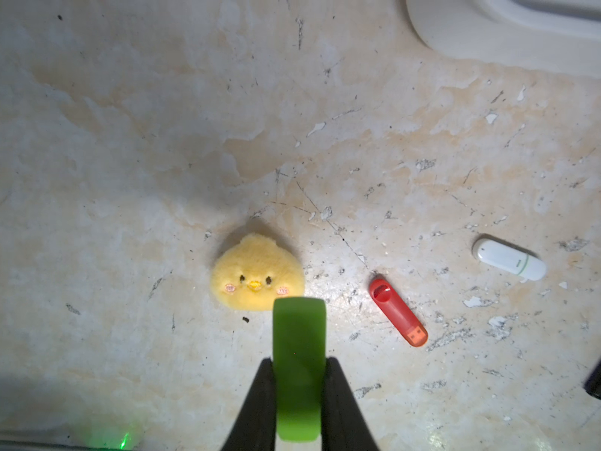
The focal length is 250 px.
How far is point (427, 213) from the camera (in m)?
0.187
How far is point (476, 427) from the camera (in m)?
0.227
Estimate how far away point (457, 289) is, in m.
0.200
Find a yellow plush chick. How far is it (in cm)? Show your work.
Location: (256, 275)
Edges: (224, 304), (290, 252)
Span in pixels = sqrt((290 - 224)^2 + (304 - 252)^2) = 84 px
True span ≈ 5.4 cm
Distance = focal length * true span / span in pixels = 250 * 5.4 / 84 = 16.1 cm
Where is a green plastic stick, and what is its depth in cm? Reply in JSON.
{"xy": [300, 327], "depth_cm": 8.1}
